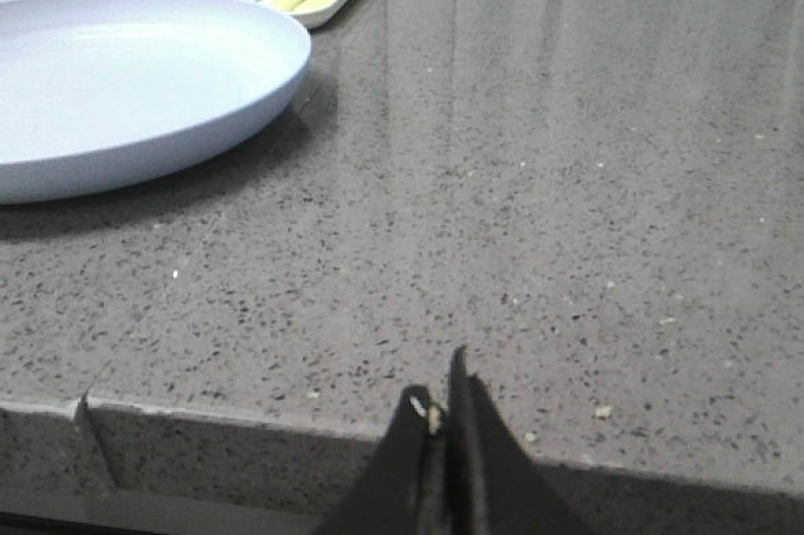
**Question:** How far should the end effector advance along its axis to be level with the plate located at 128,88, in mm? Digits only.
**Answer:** 263

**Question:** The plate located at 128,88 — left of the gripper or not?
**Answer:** yes

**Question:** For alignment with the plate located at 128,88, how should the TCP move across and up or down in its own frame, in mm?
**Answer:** left 164 and up 26

